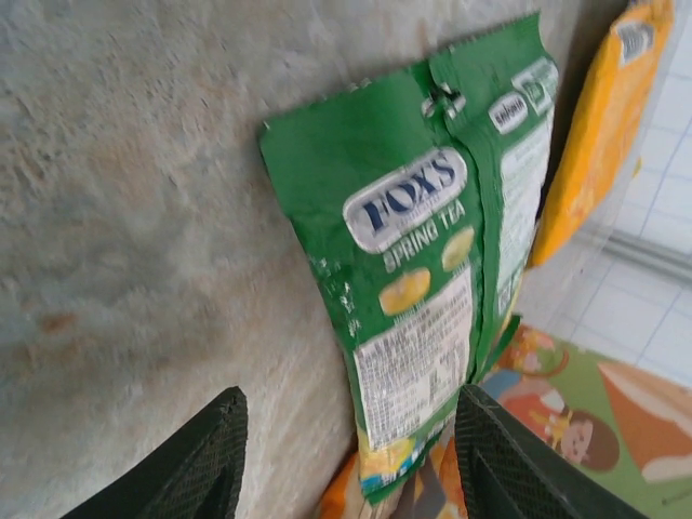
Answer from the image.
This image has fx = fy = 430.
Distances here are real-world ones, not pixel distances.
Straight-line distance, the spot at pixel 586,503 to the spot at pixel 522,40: fifteen centimetres.
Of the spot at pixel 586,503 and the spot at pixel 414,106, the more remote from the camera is the spot at pixel 414,106.
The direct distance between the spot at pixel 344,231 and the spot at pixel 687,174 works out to sixty-three centimetres.
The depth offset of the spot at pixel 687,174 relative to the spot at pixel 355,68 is forty-four centimetres.
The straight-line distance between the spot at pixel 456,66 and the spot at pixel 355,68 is four centimetres.
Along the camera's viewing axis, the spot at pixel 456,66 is twelve centimetres out.
